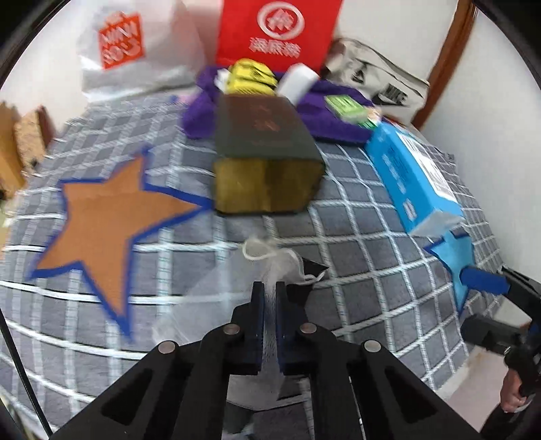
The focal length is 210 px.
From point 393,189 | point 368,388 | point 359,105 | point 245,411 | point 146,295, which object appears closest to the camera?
point 368,388

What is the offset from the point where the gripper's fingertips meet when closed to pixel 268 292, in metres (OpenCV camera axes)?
(0.001, 0.003, 0.003)

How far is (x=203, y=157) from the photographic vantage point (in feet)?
0.643

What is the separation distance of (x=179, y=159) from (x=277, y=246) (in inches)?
5.12

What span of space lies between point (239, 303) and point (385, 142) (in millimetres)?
262

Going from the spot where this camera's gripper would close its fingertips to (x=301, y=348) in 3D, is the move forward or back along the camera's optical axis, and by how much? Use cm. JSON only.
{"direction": "back", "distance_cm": 6.0}

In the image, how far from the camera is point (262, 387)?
0.107m

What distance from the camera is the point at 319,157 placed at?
13.6 centimetres

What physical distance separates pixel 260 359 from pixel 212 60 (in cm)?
48.4

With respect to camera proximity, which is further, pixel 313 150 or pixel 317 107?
pixel 317 107

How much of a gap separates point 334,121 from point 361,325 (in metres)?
0.239

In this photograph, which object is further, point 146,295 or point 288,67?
point 288,67

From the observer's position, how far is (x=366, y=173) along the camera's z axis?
0.809ft

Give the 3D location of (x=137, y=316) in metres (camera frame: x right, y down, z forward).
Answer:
(-0.088, 0.055, 0.114)

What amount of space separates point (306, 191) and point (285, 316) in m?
0.104

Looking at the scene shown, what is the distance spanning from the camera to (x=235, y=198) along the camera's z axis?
0.504 ft

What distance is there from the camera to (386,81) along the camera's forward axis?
13.35 inches

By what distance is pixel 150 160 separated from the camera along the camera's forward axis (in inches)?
7.20

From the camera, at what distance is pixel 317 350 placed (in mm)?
65

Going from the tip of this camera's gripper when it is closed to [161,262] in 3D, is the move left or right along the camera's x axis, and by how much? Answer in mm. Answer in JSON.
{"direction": "left", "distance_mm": 77}

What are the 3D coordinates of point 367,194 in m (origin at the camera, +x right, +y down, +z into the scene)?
(0.117, -0.048, 0.222)

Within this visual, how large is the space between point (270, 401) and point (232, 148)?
0.166m

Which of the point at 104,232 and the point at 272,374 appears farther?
the point at 104,232

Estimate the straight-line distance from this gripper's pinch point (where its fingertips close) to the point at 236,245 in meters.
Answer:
0.045

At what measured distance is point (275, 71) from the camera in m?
0.324

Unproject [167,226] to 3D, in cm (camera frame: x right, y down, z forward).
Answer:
(-7.9, -0.7, 15.2)

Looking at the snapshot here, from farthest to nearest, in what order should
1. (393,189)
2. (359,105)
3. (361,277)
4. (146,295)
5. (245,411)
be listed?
(359,105) → (393,189) → (361,277) → (146,295) → (245,411)
